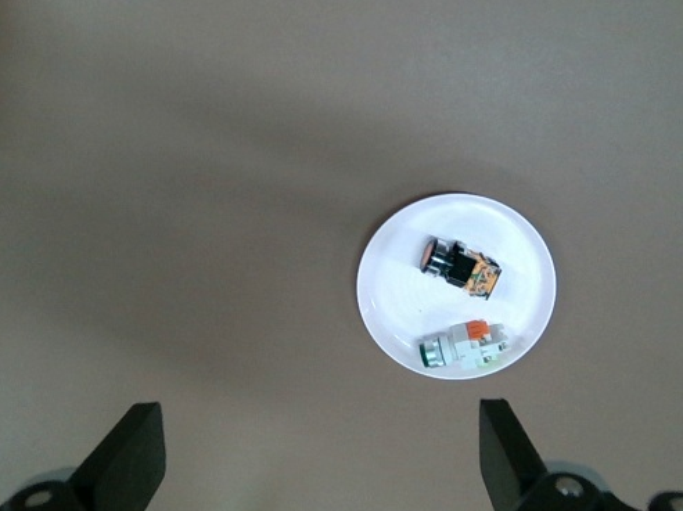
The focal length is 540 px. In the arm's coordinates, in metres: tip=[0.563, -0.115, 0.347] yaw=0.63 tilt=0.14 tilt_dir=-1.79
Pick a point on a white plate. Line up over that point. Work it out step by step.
White plate: pixel (395, 297)
Where the gripper would land: (381, 200)
Gap right in the image ~ 0.014 m
Gap up in the image ~ -0.094 m
Image right, in the arm's axes = (cos(yaw), sin(yaw)) = (cos(0.63), sin(0.63)) = (0.808, 0.589)
Image up, in the arm's axes = (-sin(yaw), cos(yaw)) = (-0.589, 0.808)
Move = gap right * image right + gap up * image up = 0.014 * (0.808, 0.589) + (-0.094) * (-0.589, 0.808) = (0.067, -0.068) m
New position = tip + move = (0.563, -0.115) + (0.067, -0.068) = (0.630, -0.183) m
Length of the move = sqrt(0.067**2 + (-0.068)**2) = 0.095 m
Lined up to begin with (within 0.02 m)? 0.095 >= 0.02, so no
